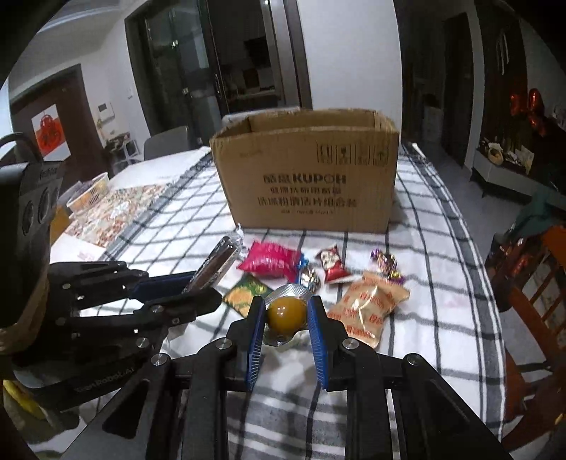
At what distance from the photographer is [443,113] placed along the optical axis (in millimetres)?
2193

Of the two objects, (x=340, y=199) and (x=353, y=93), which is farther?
(x=353, y=93)

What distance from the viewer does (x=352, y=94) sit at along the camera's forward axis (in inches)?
43.12

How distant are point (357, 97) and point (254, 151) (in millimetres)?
1276

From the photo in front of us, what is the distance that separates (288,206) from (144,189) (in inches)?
22.69

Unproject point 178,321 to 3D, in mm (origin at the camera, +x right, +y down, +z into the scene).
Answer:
(-63, 45, 111)

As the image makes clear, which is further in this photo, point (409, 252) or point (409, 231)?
point (409, 231)

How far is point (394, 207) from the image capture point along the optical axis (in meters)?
0.337

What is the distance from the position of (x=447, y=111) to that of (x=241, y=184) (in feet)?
11.559

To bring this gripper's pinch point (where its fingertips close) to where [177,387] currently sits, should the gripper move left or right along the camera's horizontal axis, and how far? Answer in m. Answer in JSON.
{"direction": "left", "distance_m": 0.041}

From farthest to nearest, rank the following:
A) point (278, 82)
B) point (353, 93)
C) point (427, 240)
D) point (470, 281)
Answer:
point (278, 82)
point (353, 93)
point (427, 240)
point (470, 281)

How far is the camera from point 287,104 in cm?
143.9

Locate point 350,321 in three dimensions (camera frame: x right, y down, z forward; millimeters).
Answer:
(59, 71, 187)

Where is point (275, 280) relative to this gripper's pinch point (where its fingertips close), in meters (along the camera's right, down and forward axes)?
(-0.014, 0.008, 0.135)

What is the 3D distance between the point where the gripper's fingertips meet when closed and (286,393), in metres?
0.106

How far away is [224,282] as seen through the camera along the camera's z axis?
0.273 metres

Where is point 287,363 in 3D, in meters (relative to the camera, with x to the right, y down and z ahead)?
(0.001, 0.115, 0.187)

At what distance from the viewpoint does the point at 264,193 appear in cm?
28.6

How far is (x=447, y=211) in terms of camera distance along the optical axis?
1.022 ft

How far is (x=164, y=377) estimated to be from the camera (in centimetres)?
5.6

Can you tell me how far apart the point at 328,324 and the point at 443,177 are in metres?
2.469

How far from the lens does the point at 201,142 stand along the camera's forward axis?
68.86 inches

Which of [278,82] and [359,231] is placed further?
[278,82]

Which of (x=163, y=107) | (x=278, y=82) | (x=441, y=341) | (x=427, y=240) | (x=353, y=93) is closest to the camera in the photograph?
(x=441, y=341)

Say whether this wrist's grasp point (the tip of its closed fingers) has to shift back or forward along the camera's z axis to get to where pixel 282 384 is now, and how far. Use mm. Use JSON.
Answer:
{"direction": "forward", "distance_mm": 43}

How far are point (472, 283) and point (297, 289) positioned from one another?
24.6 cm

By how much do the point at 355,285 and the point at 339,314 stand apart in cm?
3.5
